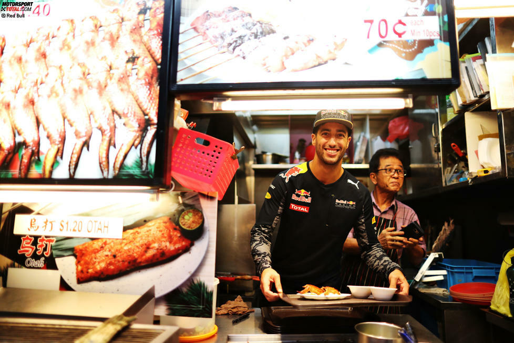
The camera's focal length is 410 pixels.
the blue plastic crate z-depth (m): 2.18
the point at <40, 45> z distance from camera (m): 1.25
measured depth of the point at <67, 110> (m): 1.22
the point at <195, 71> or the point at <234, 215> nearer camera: point at <195, 71>
